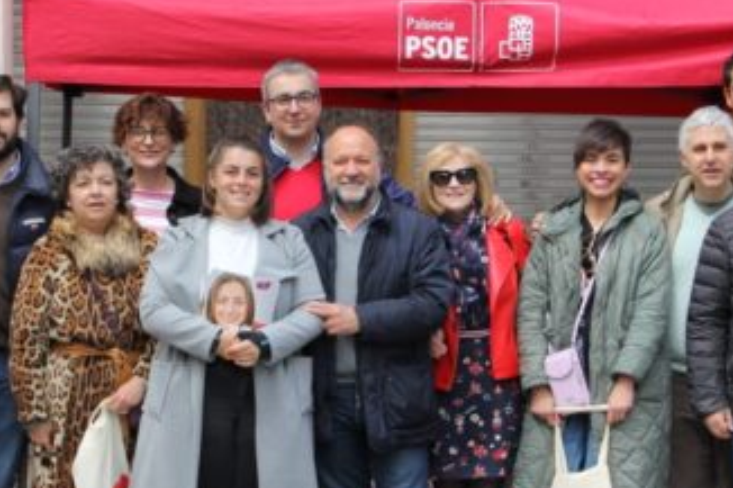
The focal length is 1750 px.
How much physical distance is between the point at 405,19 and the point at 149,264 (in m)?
1.28

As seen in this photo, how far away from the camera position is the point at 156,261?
5785 mm

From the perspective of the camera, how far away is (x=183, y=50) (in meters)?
6.26

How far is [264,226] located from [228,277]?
0.79ft

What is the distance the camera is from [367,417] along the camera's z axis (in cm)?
581

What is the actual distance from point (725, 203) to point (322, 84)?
1480mm

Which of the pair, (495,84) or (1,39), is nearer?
(495,84)

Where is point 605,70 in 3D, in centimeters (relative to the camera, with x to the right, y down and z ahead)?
(85, -62, 632)

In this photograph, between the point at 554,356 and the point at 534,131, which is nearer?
the point at 554,356

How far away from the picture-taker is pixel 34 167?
20.4 ft

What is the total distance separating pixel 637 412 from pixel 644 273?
18.7 inches

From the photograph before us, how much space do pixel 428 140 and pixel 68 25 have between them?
19.1 feet

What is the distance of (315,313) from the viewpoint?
5.70 meters

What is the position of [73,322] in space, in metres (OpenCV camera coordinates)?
(-0.99, 0.26, 5.85)

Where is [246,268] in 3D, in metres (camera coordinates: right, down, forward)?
(-0.40, 0.08, 5.78)

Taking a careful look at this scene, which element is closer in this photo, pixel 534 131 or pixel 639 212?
pixel 639 212

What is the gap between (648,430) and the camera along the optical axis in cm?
596

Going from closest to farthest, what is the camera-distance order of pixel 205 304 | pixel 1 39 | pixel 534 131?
pixel 205 304 → pixel 1 39 → pixel 534 131

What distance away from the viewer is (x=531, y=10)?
20.6 feet

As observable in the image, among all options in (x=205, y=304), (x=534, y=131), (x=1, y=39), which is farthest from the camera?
(x=534, y=131)

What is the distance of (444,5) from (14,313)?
1.85 meters

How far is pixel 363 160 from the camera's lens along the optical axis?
19.2ft

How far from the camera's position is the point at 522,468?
6046mm
